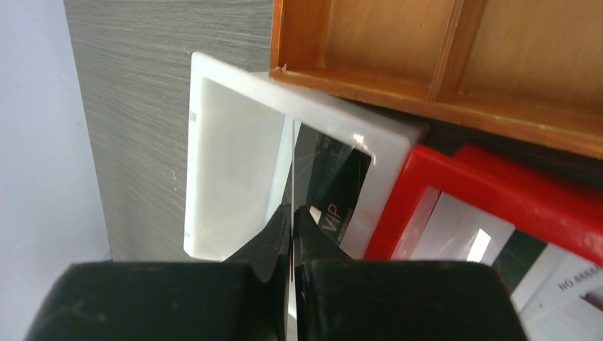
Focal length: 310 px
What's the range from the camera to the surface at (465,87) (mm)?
about 151 mm
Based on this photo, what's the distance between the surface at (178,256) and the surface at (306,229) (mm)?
about 352 mm
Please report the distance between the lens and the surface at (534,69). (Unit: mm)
about 133 mm
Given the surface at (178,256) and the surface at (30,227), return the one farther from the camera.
the surface at (30,227)
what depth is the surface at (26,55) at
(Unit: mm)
about 470 mm
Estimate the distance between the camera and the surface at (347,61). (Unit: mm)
about 186 mm
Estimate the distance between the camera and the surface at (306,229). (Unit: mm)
about 108 mm
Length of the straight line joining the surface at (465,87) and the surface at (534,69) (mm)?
about 27 mm
